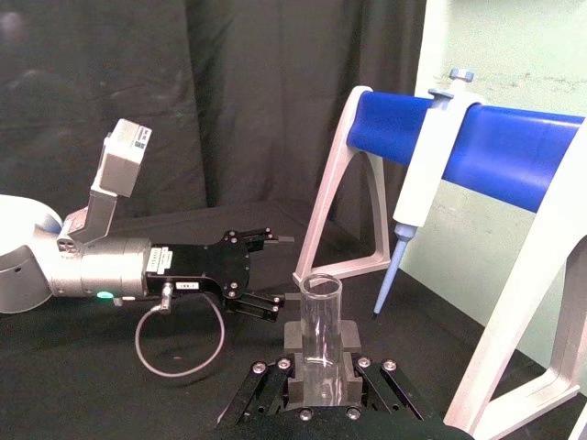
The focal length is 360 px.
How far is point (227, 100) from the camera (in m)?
0.72
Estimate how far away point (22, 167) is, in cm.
62.5
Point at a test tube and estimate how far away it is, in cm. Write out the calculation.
Position in the image: (321, 335)
Endpoints: (301, 341), (341, 340)
Span in pixels = √((341 − 301)² + (341 − 340)²) = 40 px
Real span ≈ 1.6 cm
Depth = focal length × real span / span in pixels = 360 × 1.6 / 40 = 14.4 cm
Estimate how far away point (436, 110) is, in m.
0.30
